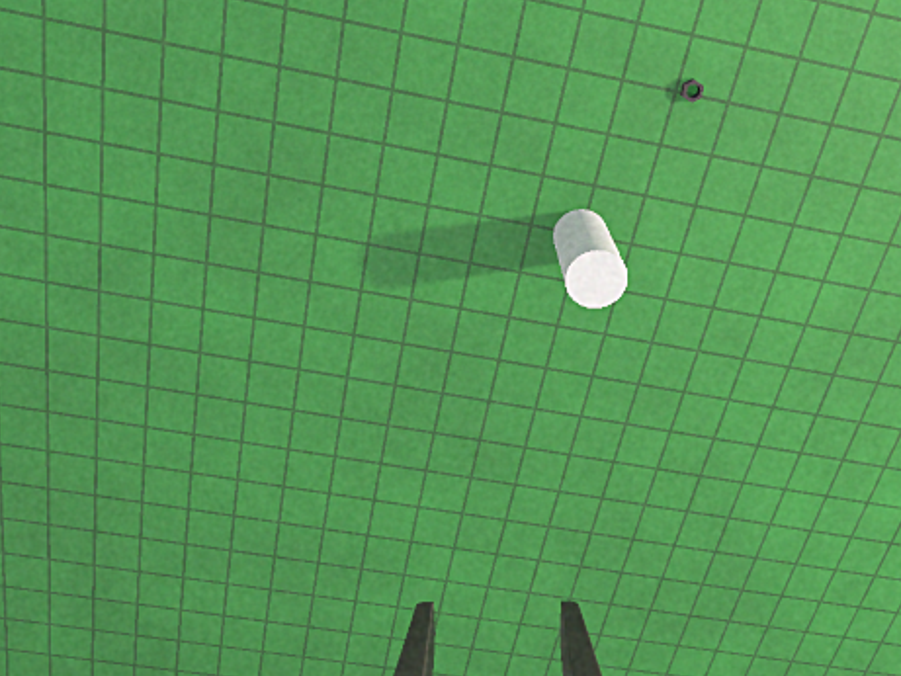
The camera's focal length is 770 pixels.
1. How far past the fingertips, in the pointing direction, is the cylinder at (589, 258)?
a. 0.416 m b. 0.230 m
b.
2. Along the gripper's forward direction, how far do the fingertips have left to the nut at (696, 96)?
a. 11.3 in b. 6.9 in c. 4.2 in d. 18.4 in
a.
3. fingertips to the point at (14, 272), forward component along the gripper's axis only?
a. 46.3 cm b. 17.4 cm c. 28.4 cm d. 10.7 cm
c.
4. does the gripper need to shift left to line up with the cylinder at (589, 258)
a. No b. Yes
a.
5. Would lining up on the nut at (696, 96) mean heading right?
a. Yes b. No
a.
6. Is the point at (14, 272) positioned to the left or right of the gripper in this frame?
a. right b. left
b.
